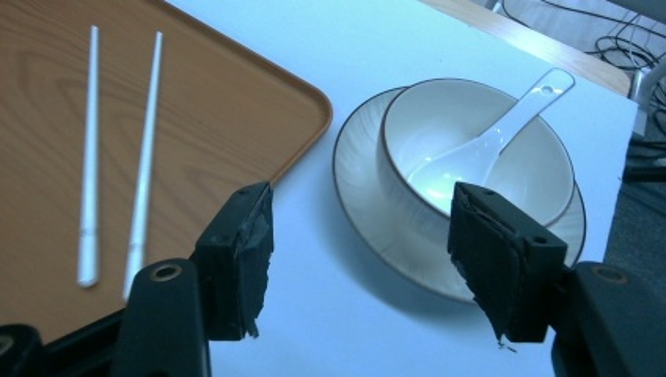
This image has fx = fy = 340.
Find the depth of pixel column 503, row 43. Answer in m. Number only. 0.396
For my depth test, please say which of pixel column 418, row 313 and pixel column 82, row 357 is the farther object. pixel column 418, row 313
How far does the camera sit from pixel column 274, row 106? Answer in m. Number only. 0.291
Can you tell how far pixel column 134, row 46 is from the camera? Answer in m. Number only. 0.310
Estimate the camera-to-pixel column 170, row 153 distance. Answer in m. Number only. 0.253
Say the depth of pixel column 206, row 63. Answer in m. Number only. 0.309
